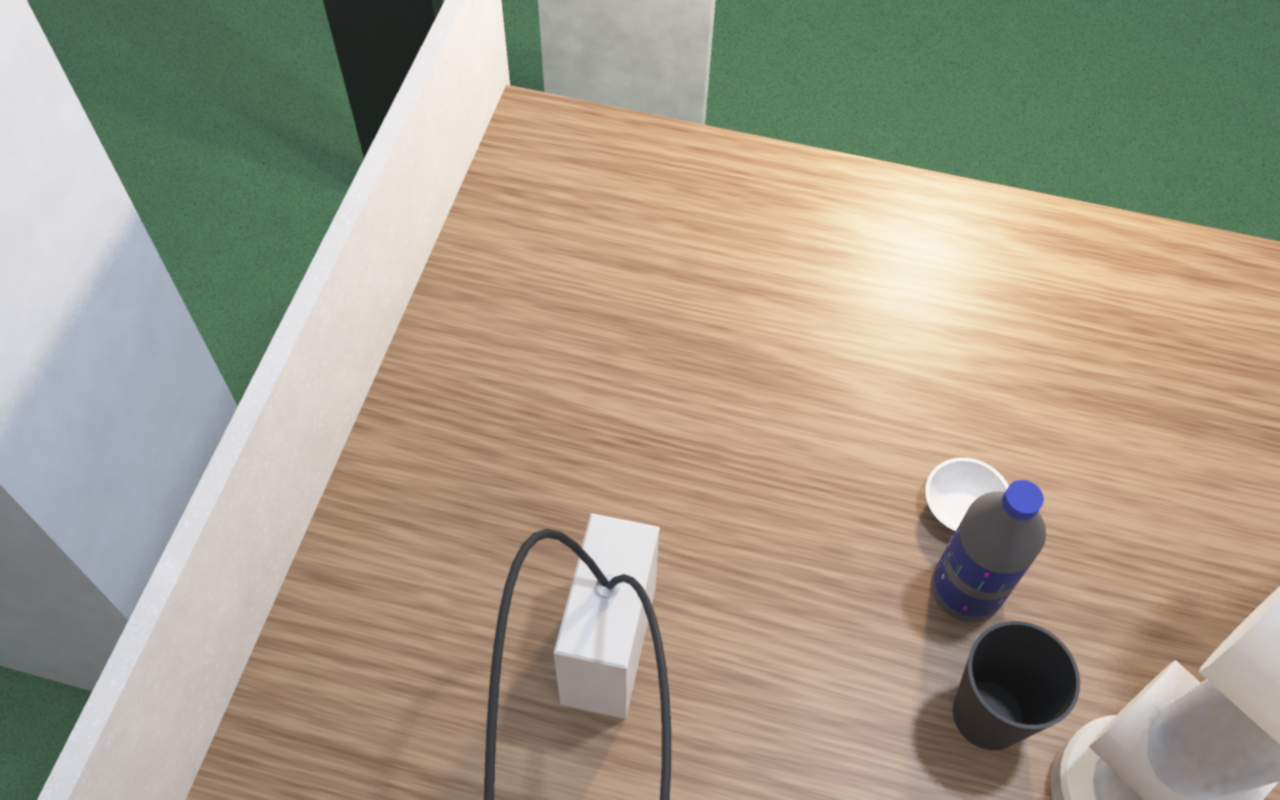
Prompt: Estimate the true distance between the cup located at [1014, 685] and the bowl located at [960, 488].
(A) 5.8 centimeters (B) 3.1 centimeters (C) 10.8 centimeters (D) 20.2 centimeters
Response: D

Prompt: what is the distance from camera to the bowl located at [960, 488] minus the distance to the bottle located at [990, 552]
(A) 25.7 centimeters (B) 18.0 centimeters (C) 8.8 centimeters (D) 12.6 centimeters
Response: B

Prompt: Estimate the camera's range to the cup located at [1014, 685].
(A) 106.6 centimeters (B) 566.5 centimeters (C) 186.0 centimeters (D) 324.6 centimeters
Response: A

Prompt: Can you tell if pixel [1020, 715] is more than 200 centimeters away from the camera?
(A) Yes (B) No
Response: B

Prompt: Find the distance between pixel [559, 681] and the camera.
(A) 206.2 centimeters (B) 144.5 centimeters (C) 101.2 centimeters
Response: C

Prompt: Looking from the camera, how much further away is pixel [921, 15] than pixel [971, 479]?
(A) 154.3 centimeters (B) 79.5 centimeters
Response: A

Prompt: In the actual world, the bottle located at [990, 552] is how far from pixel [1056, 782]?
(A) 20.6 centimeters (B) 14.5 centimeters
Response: A

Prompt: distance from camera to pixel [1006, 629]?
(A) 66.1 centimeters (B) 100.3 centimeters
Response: B

